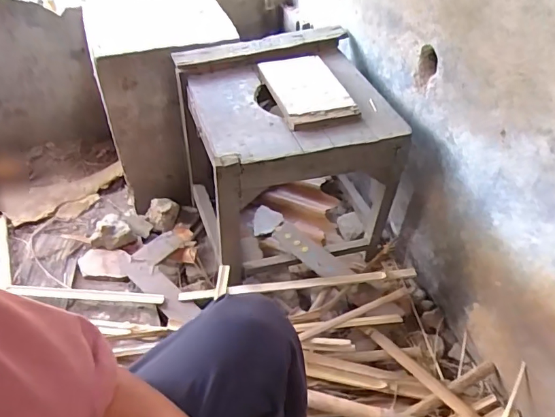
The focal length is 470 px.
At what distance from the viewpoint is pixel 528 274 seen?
842 millimetres

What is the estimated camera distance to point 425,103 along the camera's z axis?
39.39 inches

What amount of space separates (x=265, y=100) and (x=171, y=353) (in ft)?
2.254

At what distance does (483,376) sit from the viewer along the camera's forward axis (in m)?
0.998

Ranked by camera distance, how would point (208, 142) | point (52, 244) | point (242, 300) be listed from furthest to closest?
point (52, 244)
point (208, 142)
point (242, 300)

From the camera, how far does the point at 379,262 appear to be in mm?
1178

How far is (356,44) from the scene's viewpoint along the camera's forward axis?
1.208 m

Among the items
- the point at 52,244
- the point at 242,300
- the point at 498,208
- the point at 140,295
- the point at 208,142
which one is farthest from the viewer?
the point at 52,244

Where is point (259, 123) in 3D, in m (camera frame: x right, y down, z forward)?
(-0.038, -0.179, 0.999)

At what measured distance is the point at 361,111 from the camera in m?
1.018

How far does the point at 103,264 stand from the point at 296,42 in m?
0.744

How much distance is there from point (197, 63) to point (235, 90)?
15.2 cm

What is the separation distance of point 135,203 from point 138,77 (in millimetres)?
397

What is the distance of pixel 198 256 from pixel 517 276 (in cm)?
73.1

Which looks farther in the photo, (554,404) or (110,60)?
(110,60)

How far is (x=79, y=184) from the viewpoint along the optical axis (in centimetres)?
142.3

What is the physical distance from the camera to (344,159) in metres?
0.951

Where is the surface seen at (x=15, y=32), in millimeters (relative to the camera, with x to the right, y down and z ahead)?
(-760, -509, 1368)

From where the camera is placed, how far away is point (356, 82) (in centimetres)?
109.1

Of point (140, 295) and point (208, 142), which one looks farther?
point (140, 295)

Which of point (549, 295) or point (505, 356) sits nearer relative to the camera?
point (549, 295)

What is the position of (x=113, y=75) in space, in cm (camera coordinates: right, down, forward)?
(-42.2, -34.1, 121.2)

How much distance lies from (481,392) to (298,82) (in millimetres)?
786
